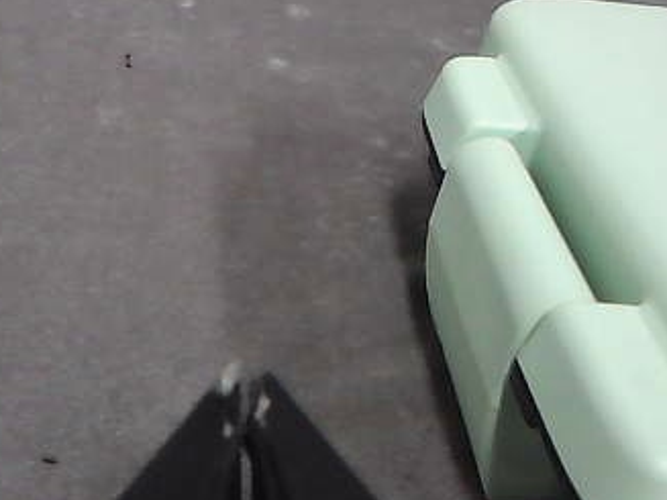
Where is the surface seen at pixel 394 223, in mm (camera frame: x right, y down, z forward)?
(24, -10, 364)

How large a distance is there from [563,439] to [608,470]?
0.01m

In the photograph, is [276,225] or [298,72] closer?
[276,225]

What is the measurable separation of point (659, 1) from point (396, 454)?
1.460 ft

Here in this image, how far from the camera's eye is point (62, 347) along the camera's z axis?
282 mm

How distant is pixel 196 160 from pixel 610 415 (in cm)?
22.7

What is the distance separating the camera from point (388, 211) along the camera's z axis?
0.37 metres

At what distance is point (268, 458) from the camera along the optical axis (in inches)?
3.87

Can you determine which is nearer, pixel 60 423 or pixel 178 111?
pixel 60 423

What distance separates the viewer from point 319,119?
0.42 metres

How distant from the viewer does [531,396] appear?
0.22 m

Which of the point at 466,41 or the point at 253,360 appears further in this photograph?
the point at 466,41

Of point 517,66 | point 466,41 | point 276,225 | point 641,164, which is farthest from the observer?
point 466,41

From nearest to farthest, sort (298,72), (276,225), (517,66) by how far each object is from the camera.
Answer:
(517,66) < (276,225) < (298,72)

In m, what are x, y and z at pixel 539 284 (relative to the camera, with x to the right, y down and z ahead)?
(0.049, 0.008, 0.228)

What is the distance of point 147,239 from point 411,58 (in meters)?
0.22

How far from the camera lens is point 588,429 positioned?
0.644ft

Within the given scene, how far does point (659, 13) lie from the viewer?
1.121 feet

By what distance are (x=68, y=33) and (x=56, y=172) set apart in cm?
12.9

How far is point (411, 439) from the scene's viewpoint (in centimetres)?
27.7

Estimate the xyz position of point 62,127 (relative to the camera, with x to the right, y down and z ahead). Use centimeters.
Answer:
(-11.4, -5.2, 38.1)

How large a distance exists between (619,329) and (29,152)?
0.806 feet

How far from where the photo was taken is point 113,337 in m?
0.29
